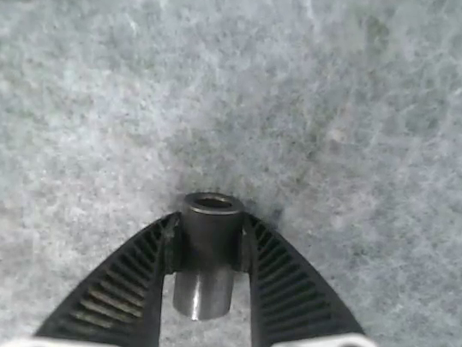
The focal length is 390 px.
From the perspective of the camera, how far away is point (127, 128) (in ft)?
0.38

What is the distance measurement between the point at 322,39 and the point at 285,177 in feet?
0.14

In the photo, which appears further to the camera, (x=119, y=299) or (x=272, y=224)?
(x=272, y=224)

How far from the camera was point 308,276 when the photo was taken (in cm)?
9.7

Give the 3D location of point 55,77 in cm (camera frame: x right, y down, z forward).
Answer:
(-5.1, -2.8, 11.1)

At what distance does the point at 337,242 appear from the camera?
12.7 cm

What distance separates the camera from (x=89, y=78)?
111mm

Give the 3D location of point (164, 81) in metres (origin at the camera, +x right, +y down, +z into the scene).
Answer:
(-0.019, -0.027, 0.112)

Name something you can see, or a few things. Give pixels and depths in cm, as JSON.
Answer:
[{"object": "dark sleeve", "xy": [207, 253], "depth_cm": 11.2}]

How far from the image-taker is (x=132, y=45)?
10.9 cm

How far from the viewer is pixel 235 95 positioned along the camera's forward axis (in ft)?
0.37

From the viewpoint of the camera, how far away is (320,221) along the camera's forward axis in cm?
12.5

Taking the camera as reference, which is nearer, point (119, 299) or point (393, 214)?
point (119, 299)

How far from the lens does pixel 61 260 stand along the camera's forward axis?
128 mm

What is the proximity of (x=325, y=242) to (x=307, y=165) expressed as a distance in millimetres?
26

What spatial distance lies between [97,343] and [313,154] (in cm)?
7.7
